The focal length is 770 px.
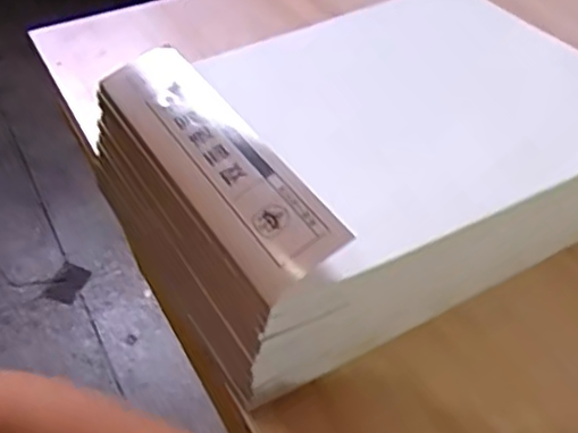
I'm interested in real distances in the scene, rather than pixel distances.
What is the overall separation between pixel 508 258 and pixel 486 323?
0.06 metres

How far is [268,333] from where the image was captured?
46.8 cm

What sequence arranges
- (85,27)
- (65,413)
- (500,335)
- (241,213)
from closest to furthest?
(65,413) → (241,213) → (500,335) → (85,27)

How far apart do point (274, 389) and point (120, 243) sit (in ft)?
4.20

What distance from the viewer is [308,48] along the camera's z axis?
0.68m

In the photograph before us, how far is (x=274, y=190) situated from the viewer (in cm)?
48.7

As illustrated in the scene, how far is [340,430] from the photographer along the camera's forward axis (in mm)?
550

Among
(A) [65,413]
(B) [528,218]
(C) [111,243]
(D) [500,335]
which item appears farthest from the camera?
(C) [111,243]

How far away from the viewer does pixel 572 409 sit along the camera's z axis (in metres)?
0.60

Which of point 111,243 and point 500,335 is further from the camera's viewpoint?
point 111,243

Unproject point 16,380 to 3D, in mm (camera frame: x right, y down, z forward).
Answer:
(-136, 82, 378)

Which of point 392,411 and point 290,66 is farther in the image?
point 290,66

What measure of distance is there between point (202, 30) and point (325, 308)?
23.18 inches

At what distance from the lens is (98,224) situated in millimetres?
1817

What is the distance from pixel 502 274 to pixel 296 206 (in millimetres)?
219

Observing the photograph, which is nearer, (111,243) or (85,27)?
(85,27)

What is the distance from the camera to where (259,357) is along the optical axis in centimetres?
48.6

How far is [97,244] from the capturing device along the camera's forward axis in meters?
1.80

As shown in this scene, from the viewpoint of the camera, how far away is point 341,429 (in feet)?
1.80

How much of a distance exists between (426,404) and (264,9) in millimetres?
606

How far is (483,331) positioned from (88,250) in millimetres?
1348

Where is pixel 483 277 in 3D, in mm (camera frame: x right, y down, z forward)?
(146, 46, 603)

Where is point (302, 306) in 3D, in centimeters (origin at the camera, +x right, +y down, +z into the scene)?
(0.7, 5.3, 46.4)
